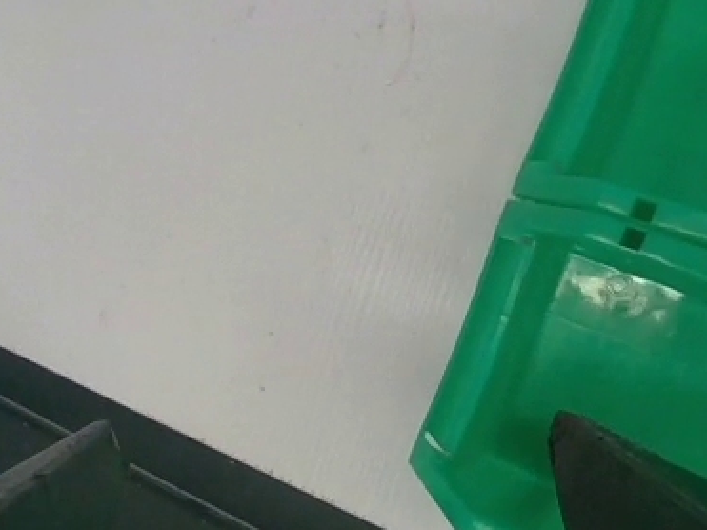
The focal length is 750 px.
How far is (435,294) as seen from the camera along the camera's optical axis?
35.0 cm

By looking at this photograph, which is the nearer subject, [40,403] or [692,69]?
[692,69]

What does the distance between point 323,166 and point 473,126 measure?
78mm

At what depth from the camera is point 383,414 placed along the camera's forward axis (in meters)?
0.355

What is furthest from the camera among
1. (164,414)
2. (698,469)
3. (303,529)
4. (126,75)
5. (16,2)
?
(16,2)

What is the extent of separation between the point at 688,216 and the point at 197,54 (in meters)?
0.281

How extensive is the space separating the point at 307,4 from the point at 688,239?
0.237 m

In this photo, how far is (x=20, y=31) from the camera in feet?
1.556

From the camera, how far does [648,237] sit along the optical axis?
0.784ft

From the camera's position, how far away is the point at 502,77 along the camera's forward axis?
347mm

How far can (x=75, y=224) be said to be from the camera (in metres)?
0.444

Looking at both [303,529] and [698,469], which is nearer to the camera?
[698,469]

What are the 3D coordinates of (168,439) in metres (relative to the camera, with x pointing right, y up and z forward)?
(-0.104, -0.098, 0.407)

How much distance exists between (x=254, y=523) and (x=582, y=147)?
246 millimetres

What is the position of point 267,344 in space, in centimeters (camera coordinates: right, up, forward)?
(-4.5, -4.2, 38.5)

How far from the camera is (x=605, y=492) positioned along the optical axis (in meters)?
0.117

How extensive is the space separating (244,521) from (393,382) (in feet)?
0.376

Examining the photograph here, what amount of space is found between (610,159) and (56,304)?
0.322 metres

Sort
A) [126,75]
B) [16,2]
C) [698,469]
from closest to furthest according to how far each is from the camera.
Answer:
[698,469] < [126,75] < [16,2]

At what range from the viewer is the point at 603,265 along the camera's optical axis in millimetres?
317

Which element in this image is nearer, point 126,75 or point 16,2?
point 126,75

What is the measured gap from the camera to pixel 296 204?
0.384 metres

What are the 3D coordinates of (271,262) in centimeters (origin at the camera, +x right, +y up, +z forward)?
(-4.3, 0.1, 38.7)
